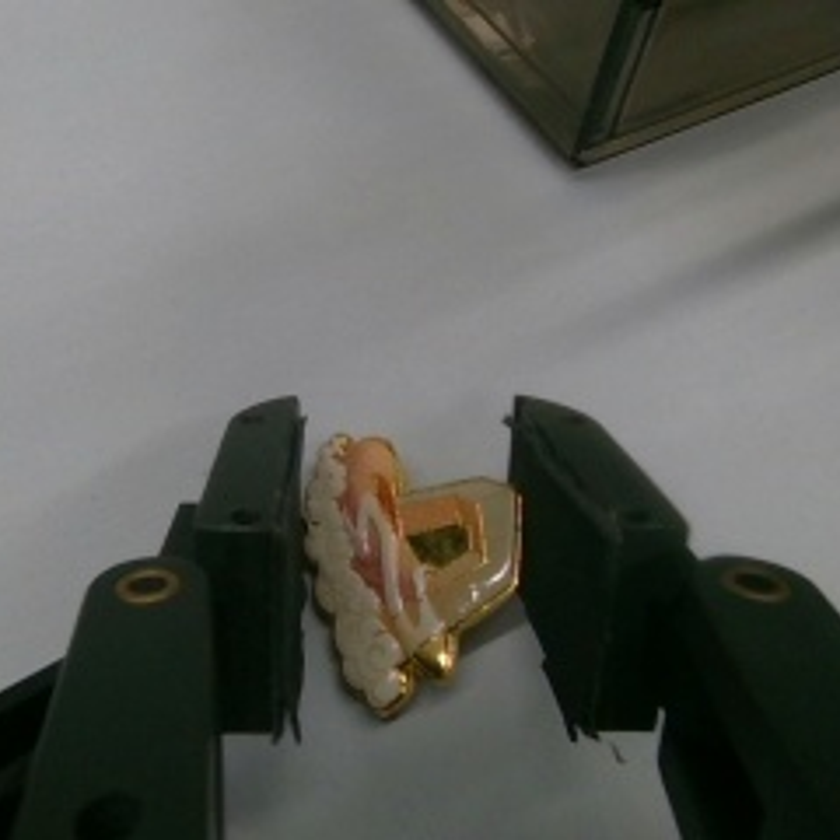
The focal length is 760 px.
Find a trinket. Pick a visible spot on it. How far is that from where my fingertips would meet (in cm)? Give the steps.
Where the fingertips would meet: at (394, 470), depth ≈ 11.4 cm
Trinket: at (414, 551), depth ≈ 8.9 cm
Ahead = object depth − fingertip depth = 8.9 − 11.4 = -2.5 cm
Right of the fingertips ≈ 0.0 cm
Down from the fingertips ≈ 0.8 cm
Total distance = √(ahead² + right² + down²) = √((-2.5)² + 0.0² + 0.8²) = 2.6 cm
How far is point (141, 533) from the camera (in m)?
0.115
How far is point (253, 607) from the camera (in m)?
0.072
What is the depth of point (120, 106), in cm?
16.1
